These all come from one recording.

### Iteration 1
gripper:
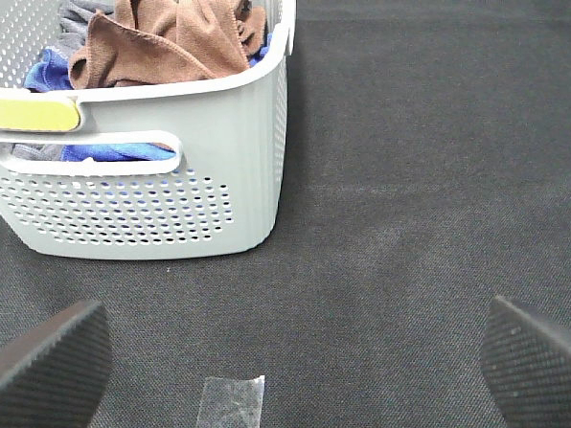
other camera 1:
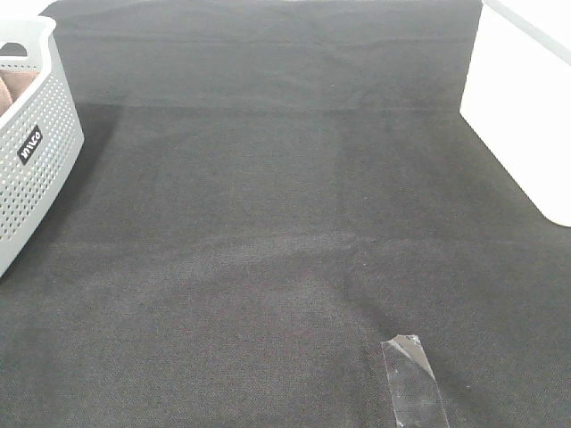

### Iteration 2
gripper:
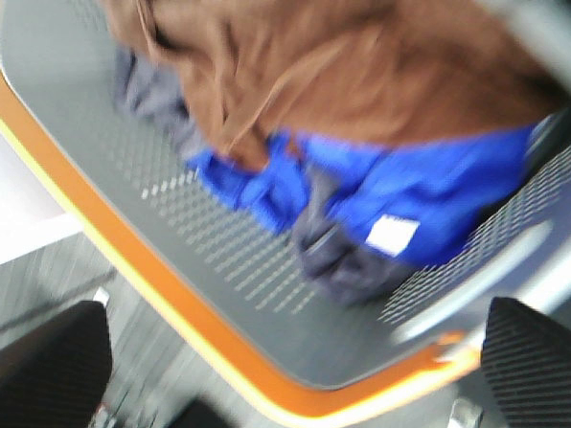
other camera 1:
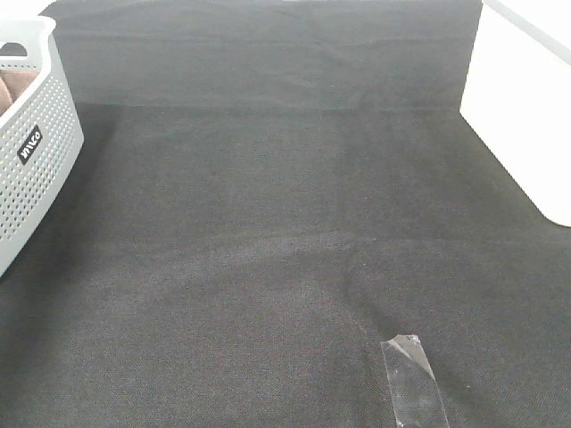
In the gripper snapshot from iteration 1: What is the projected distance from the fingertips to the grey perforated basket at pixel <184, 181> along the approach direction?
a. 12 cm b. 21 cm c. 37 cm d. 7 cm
b

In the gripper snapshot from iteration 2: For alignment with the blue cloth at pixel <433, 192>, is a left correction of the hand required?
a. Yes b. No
b

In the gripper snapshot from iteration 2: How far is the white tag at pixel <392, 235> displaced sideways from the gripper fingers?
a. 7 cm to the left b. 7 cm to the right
b

